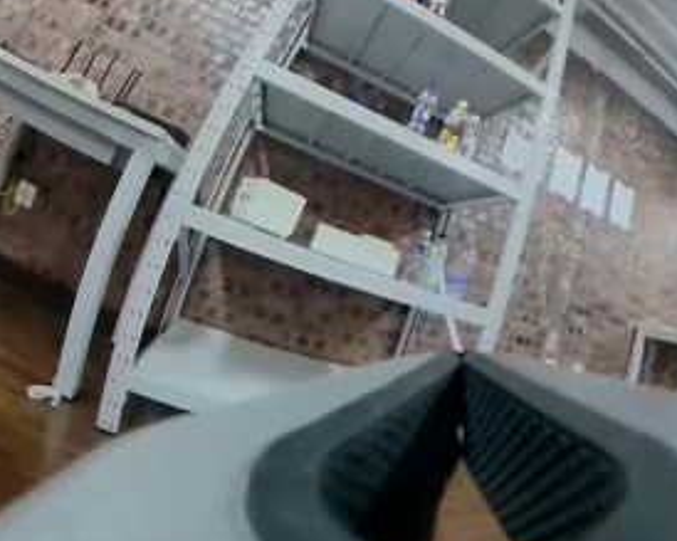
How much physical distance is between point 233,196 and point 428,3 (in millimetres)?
1000

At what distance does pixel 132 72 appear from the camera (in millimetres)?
1281

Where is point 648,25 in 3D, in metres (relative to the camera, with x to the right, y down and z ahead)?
(1.823, -1.402, 1.389)

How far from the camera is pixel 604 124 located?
5.728ft

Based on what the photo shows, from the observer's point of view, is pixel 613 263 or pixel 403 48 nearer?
pixel 403 48

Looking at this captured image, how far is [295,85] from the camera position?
0.877 m

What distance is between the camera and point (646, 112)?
1.815 meters

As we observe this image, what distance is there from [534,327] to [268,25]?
177.7 centimetres

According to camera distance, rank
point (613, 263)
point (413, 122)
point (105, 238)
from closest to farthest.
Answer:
1. point (105, 238)
2. point (413, 122)
3. point (613, 263)

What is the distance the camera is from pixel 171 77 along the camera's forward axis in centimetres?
135.7

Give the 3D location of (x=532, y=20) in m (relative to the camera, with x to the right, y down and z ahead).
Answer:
(0.766, -1.007, 1.144)

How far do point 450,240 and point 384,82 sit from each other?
0.777 metres

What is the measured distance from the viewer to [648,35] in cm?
133.1

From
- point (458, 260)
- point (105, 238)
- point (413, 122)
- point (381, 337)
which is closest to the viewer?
point (105, 238)

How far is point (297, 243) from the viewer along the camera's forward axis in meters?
1.504

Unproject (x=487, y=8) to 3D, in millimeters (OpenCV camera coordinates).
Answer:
(586, -1079, 1198)

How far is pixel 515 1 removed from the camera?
1084 millimetres

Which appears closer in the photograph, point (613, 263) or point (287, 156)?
point (287, 156)

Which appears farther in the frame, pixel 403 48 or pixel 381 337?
pixel 381 337

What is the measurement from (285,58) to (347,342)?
1.195m

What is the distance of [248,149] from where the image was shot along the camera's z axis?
1.430 m

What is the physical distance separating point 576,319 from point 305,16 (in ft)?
6.863

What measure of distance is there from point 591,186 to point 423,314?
1.244 meters
